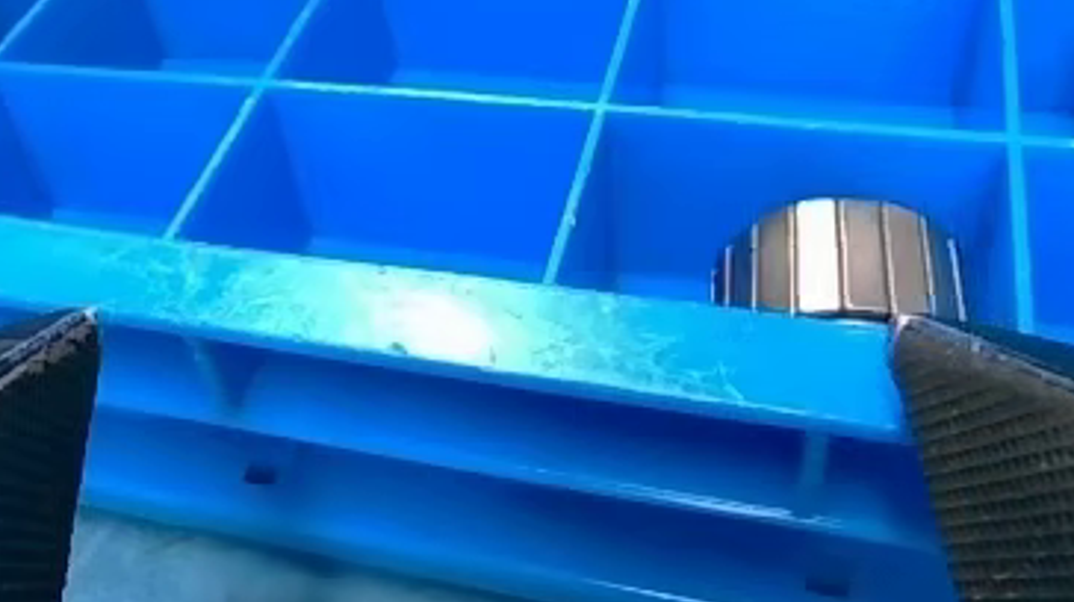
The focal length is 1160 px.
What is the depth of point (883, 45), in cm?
18.7
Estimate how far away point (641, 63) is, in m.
0.181
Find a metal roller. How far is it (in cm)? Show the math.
Position in the image: (863, 261)
Edges: (725, 251), (958, 265)
Span in the image = √((958 - 725)² + (265 - 251)²) = 233 px
Actual span ≈ 2.6 cm
Distance from the camera = focal length · actual span / span in the image = 1160 · 2.6 / 233 = 12.9 cm
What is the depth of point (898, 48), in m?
0.187
